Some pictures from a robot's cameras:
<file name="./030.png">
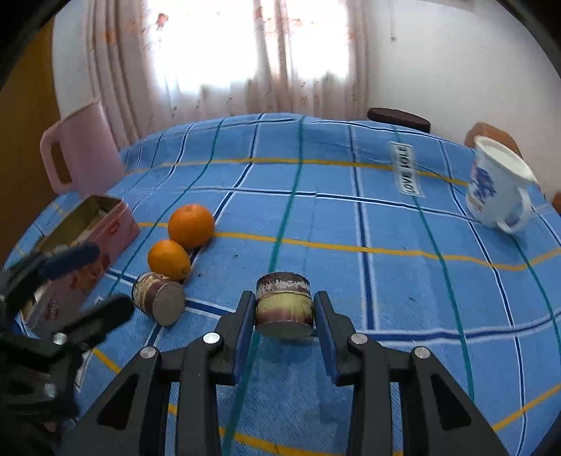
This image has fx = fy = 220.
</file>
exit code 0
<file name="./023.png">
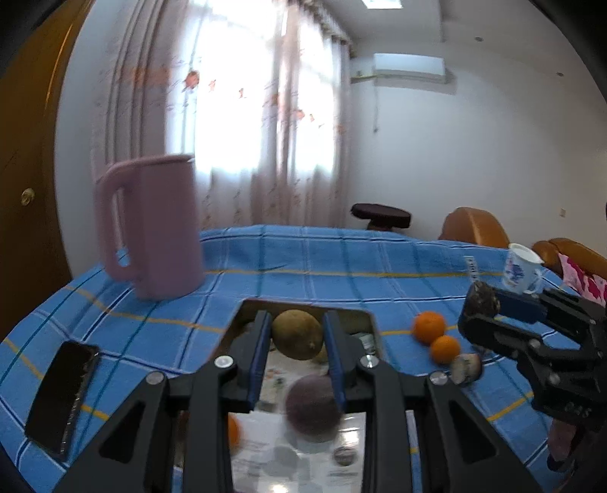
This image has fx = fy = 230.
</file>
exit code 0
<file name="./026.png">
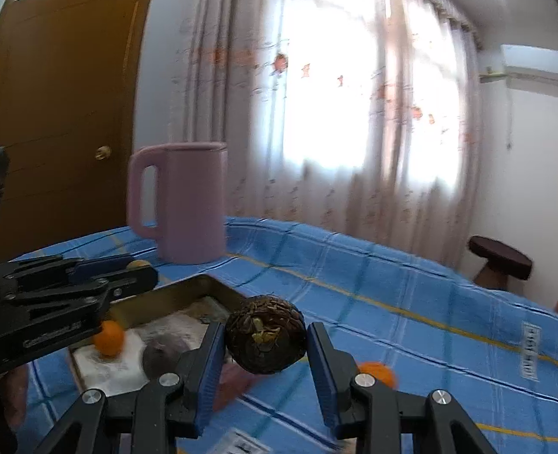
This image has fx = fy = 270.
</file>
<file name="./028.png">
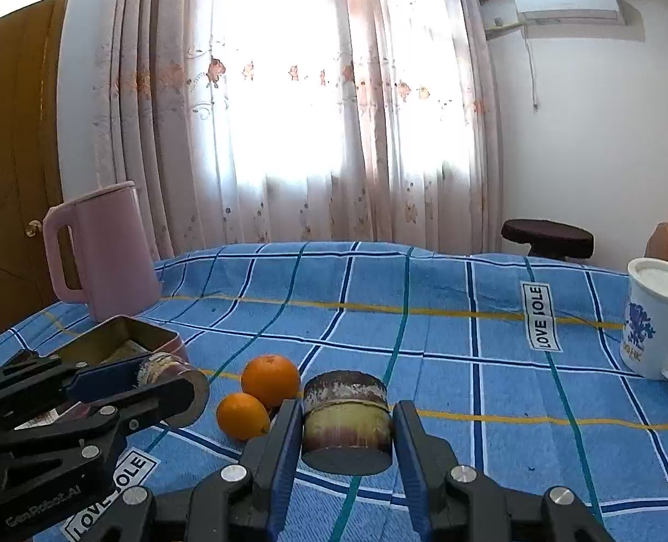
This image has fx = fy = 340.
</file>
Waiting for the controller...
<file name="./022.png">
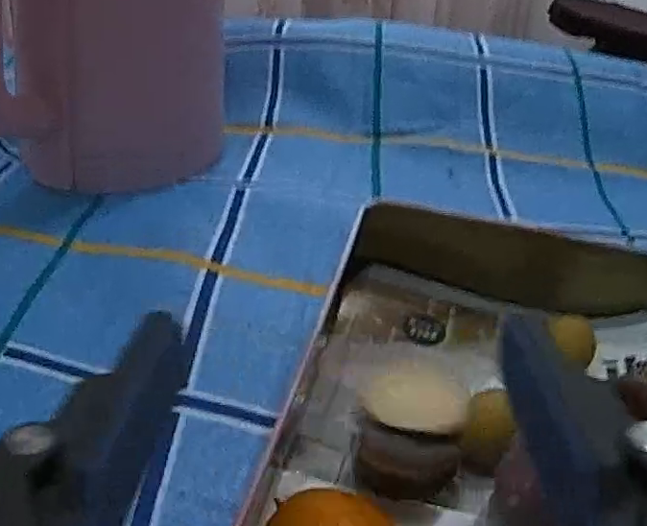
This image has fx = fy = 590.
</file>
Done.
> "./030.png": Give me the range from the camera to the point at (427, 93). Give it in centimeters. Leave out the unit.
139.0
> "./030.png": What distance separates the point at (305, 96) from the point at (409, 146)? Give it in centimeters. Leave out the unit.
147.0
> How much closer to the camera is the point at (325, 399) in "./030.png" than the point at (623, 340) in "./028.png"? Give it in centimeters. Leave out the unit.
14.3
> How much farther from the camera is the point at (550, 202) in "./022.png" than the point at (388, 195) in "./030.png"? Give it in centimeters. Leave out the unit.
11.3
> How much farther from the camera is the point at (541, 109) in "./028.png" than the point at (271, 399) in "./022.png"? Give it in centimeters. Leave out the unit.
165.5
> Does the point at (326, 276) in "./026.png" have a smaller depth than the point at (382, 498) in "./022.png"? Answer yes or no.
no
